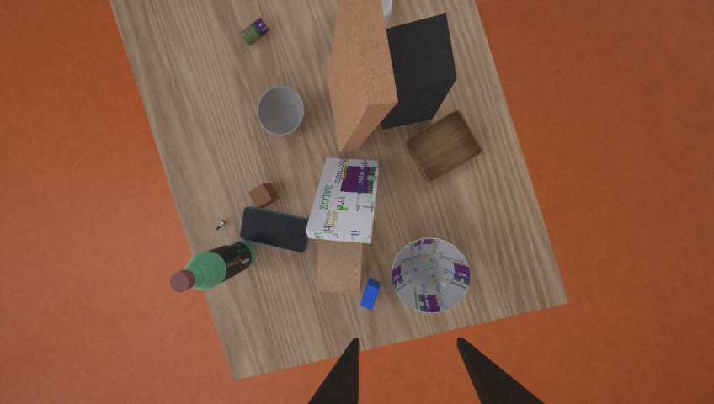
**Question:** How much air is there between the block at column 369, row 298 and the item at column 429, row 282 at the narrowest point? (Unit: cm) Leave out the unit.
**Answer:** 4

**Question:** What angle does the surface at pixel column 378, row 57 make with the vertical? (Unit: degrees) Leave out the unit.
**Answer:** 72

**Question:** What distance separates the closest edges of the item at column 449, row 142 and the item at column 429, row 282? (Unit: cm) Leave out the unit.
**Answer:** 10

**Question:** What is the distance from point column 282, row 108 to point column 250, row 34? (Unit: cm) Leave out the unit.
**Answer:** 14

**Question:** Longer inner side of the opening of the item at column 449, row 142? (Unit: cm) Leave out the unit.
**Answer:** 10

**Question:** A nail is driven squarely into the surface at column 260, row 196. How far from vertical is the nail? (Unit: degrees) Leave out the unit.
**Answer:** 0

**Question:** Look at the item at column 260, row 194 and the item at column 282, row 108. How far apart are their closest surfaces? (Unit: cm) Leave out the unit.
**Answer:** 9

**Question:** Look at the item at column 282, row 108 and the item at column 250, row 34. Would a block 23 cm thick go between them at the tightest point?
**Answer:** No.

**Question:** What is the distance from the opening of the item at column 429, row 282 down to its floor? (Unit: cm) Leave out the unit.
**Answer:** 6

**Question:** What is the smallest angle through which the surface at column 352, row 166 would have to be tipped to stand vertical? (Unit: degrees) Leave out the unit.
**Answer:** 50

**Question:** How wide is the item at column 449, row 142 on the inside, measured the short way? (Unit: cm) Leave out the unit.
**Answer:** 8

